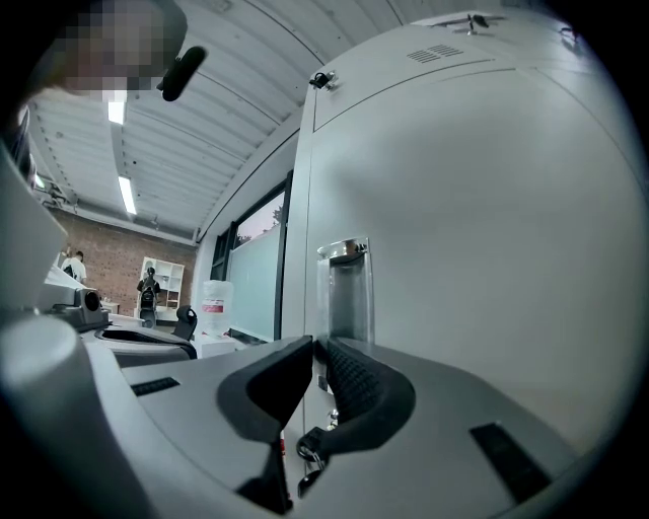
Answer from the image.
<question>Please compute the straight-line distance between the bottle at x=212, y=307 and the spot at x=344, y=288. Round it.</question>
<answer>Approx. 133 cm.</answer>
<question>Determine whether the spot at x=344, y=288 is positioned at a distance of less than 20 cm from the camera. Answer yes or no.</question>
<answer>Yes.</answer>
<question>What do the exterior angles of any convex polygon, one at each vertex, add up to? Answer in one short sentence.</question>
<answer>They add up to 360 degrees.</answer>
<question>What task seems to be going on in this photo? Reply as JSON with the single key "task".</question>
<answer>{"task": "moving a gripper up to the front of a pale cabinet-like panel"}</answer>
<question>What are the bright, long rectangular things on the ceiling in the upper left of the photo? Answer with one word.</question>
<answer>Lights</answer>
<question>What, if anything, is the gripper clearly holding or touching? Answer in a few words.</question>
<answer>Nothing clearly visible</answer>
